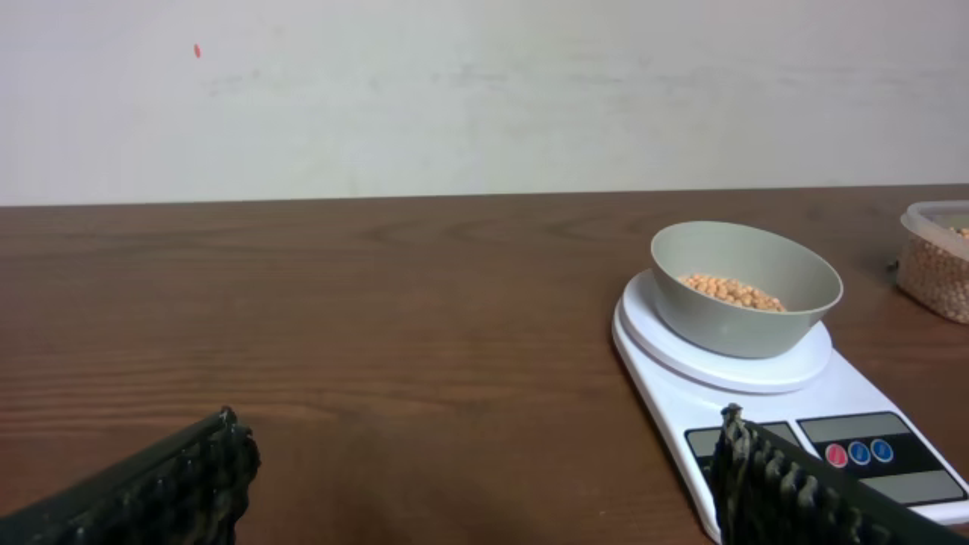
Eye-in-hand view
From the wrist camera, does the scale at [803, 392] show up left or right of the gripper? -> right
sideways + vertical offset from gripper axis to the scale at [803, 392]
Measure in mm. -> right: 201 mm; down: 132 mm
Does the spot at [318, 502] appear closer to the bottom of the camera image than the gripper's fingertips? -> yes
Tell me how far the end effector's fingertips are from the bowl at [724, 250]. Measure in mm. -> around 340 mm
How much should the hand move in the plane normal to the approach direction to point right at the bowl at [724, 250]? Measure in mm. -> right: 182 mm; down: 79 mm
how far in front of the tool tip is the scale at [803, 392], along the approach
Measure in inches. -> around 6.8 in
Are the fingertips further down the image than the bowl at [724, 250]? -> yes
